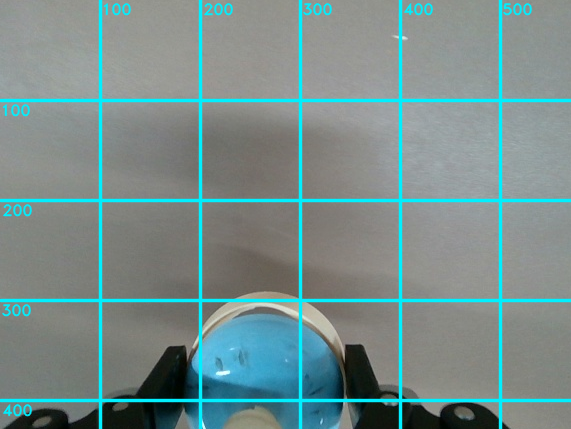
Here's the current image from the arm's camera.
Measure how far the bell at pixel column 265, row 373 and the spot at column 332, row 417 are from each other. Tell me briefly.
Around 29 millimetres, point to point.

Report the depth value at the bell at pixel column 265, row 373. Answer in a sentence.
It's roughly 122 millimetres from the lens.

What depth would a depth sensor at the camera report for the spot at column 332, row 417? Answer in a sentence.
The spot at column 332, row 417 sits about 129 millimetres away.

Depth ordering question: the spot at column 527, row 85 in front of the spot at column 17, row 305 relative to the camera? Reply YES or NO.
YES

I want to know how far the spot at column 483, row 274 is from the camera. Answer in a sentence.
Its depth is about 211 millimetres.

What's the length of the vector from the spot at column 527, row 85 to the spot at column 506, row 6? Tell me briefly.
Somewhere around 40 millimetres.

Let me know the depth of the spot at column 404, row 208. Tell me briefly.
Around 211 millimetres.

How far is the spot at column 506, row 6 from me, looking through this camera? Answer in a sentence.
Its depth is about 188 millimetres.

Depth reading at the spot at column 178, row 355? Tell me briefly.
144 millimetres, roughly.

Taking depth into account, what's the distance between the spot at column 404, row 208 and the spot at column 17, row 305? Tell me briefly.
Around 252 millimetres, point to point.

